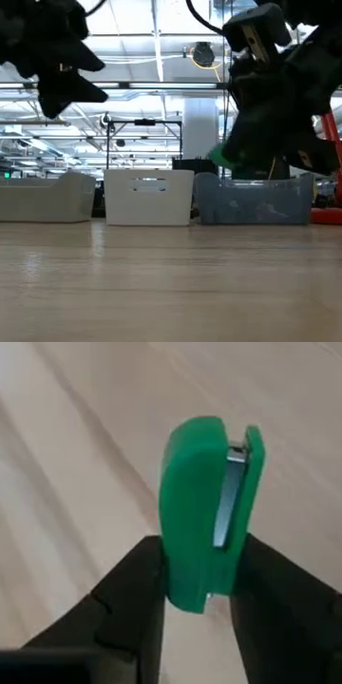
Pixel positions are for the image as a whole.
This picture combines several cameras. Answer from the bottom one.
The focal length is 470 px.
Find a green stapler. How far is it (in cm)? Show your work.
Pixel: (205, 512)
Opposite edges: (157, 504), (248, 525)
Apparent size = sqrt((248 - 157)**2 + (525 - 504)**2) = 93 px
Physical size ~ 1.8 cm
Distance from the camera = focal length * physical size / apparent size = 470 * 1.8 / 93 = 9.1 cm
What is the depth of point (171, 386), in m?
0.208
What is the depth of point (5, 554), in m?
0.282
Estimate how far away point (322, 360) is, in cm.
16.7
